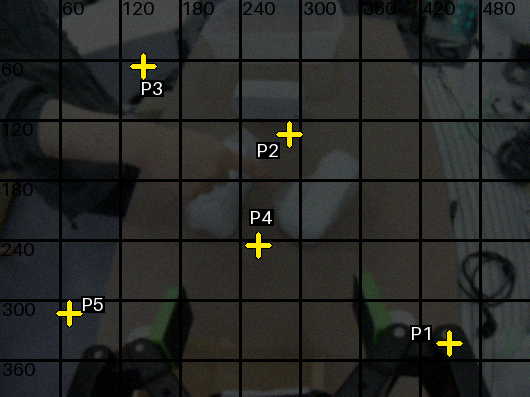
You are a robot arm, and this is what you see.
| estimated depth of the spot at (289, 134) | 58.2cm |
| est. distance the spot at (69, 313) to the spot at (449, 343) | 186.9cm |
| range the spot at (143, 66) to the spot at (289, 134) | 231.6cm |
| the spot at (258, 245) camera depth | 48.4cm |
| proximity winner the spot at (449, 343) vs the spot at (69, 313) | The spot at (449, 343) |
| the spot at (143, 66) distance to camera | 230.2cm |
